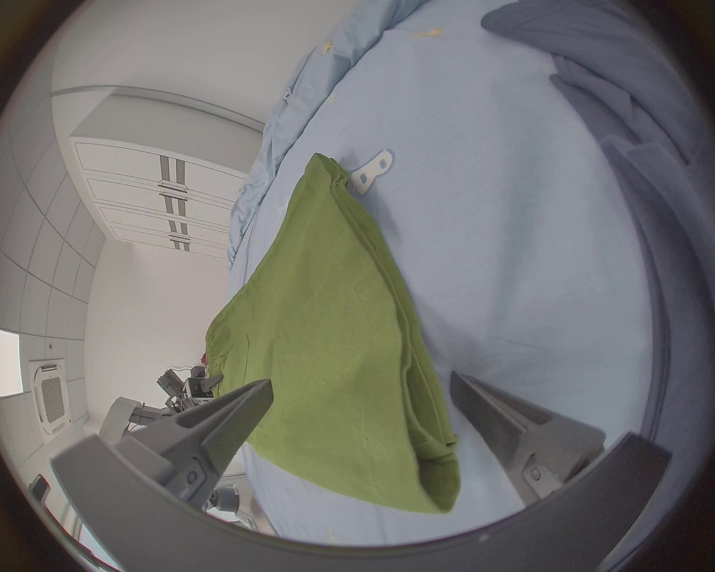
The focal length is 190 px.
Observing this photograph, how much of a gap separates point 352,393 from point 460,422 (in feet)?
0.180

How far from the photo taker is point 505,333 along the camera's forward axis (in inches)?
2.42

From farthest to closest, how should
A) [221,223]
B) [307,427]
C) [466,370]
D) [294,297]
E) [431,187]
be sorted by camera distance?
[221,223]
[294,297]
[307,427]
[431,187]
[466,370]

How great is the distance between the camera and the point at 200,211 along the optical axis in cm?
130.2

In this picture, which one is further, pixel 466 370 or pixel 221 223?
pixel 221 223

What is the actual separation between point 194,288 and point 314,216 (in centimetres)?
350.2

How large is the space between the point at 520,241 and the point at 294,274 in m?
0.147

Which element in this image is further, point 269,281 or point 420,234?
point 269,281

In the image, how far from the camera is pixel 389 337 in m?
0.090

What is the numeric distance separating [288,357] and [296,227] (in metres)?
0.123

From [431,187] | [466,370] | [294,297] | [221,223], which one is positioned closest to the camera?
[466,370]

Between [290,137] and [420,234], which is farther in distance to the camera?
[290,137]

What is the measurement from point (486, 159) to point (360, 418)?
0.144 m

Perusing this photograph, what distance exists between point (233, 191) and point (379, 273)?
156.8 cm

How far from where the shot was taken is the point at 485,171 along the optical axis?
73 millimetres

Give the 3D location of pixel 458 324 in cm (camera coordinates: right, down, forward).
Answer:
(4.4, 1.6, 7.7)

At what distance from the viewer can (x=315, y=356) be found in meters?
0.130

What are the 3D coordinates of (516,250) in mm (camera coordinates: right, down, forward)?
(63, -15, 62)

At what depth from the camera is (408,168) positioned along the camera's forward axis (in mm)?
111

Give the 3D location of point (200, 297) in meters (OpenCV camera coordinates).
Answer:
(-2.619, 0.172, 2.693)

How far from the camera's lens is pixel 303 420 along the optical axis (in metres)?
0.123

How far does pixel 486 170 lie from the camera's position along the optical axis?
0.073 meters

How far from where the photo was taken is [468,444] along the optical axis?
0.199 feet
